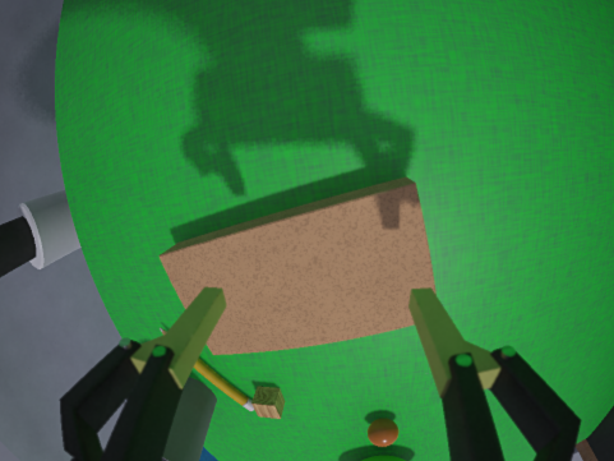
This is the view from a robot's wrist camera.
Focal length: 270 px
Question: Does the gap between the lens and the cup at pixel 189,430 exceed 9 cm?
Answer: Yep.

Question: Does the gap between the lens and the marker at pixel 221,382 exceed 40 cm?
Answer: Nope.

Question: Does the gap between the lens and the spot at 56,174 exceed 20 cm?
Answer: Yep.

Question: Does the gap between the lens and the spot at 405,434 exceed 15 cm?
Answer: Yep.

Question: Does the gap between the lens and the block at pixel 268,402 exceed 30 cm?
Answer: Nope.

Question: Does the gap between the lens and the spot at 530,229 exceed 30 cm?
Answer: Nope.

